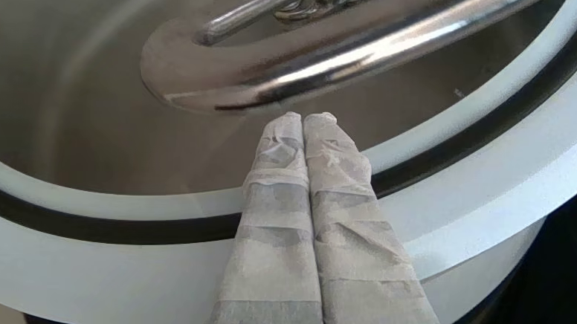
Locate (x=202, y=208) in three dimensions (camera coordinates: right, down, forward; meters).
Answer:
(-0.024, 0.013, 0.135)

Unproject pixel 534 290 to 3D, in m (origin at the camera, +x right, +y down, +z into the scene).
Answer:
(0.117, 0.061, 0.236)

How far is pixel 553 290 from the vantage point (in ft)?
0.771

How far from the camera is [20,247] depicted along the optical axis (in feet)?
0.454

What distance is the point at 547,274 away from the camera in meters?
0.239

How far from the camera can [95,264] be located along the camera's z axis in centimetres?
13.2

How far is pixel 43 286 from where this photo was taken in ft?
0.434

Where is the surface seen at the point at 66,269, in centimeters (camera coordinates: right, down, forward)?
(-6.3, 3.0, 13.3)

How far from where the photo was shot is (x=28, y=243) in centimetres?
13.8

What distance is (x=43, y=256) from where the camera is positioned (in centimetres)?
13.6

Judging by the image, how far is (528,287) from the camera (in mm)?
237

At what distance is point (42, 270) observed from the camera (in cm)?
13.4
